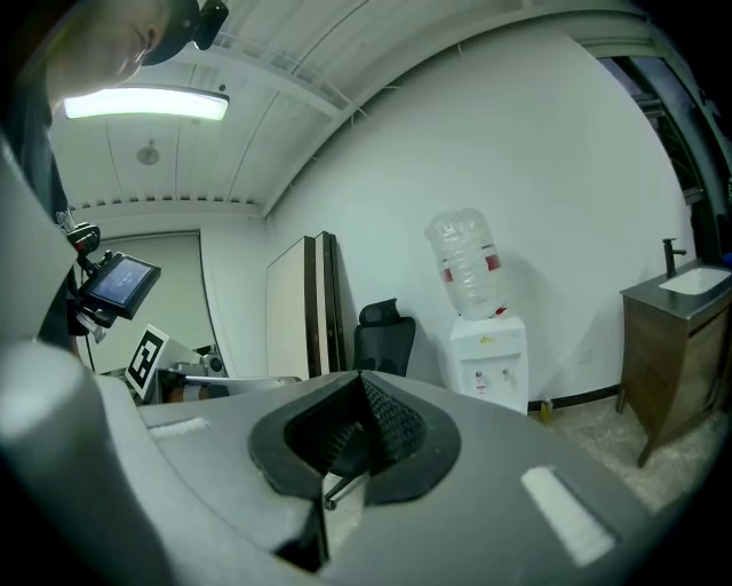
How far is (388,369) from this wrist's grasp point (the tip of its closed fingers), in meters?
0.947

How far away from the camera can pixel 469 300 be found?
2.063ft

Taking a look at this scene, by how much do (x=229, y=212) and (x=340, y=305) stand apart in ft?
6.804

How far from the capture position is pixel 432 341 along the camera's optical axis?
113.3cm

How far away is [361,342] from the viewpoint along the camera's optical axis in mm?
1184

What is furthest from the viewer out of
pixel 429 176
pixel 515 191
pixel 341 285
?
pixel 341 285

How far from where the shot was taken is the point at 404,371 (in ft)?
2.853

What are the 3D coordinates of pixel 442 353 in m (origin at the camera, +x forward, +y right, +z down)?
(1.095, 0.530, 0.454)

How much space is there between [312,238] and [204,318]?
162.9 cm

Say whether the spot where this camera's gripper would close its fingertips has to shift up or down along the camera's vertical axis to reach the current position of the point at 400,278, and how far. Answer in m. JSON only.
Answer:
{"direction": "up", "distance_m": 0.114}

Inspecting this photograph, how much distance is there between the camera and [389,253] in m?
1.270

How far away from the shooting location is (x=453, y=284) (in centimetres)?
67.2

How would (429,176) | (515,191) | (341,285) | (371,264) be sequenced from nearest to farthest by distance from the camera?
(515,191), (429,176), (371,264), (341,285)

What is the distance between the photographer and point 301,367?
47.00 inches

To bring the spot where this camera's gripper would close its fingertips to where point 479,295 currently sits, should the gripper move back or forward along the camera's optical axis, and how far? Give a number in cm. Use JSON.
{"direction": "forward", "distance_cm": 49.2}

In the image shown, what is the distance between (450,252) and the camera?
64.5cm

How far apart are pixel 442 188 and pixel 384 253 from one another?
0.602 metres

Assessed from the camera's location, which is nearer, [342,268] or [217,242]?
[342,268]

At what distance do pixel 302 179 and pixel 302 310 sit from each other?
1593mm

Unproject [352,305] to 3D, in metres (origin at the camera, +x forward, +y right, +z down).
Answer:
(1.518, -0.107, 0.157)

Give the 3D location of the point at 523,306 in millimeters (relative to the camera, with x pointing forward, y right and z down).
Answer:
(754, 866, 104)

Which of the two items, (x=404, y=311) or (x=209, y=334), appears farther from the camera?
(x=209, y=334)

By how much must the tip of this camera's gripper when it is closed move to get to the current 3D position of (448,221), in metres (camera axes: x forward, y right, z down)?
(0.512, 0.336, -0.310)

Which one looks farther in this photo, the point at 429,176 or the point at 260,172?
the point at 260,172

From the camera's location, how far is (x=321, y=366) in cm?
120.8

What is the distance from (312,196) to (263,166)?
0.750 m

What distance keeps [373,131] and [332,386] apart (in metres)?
1.780
